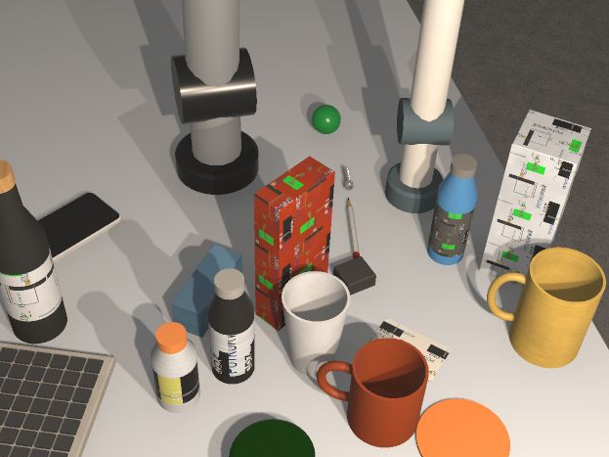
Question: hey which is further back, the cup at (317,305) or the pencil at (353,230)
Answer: The pencil.

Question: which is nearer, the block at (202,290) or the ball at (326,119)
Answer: The block.

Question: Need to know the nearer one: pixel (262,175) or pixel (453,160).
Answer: Pixel (453,160).

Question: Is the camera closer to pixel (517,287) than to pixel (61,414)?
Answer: No.

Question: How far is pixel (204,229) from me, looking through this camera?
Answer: 1113 millimeters.

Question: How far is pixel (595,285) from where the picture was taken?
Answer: 939 millimeters.

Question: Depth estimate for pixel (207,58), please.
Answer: 1022 millimeters.

